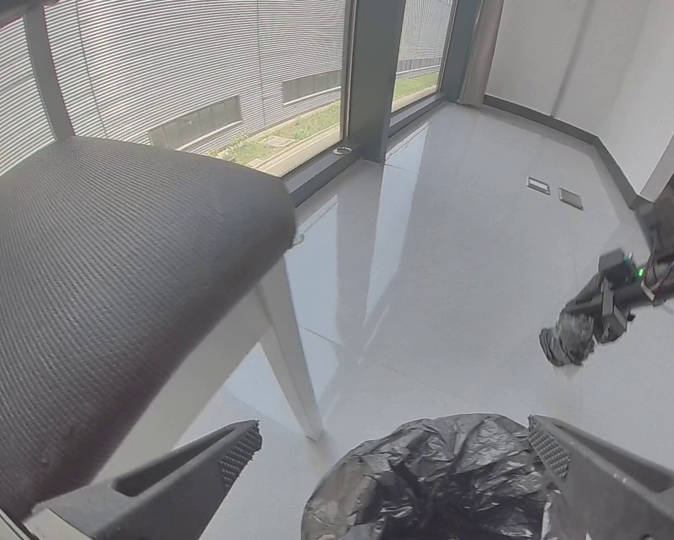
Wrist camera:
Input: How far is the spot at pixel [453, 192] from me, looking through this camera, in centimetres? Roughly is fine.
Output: around 101 cm
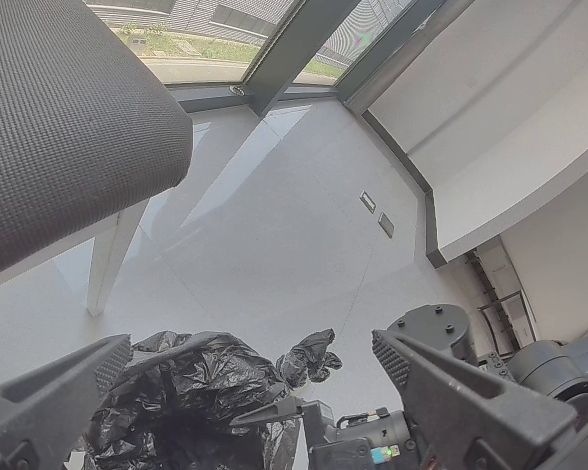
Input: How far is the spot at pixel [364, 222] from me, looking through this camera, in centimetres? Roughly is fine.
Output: around 130 cm
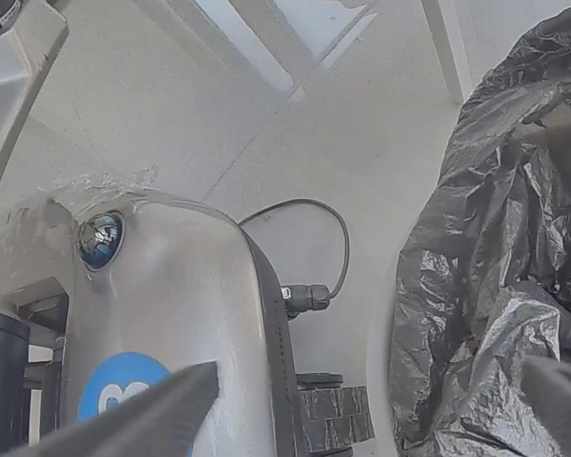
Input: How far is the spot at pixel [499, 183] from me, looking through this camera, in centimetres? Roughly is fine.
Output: around 14 cm
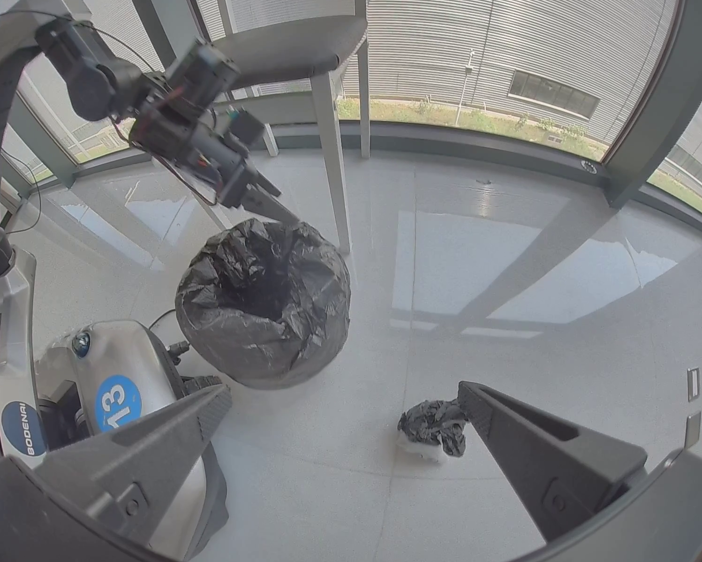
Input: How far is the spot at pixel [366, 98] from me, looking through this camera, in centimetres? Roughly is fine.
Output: around 57 cm
